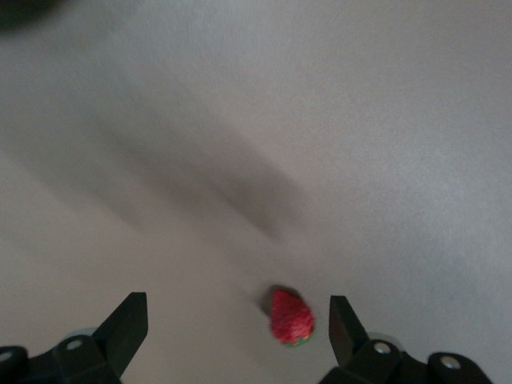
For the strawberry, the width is 1.2 inches.
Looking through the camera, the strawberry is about 8.2 inches away.
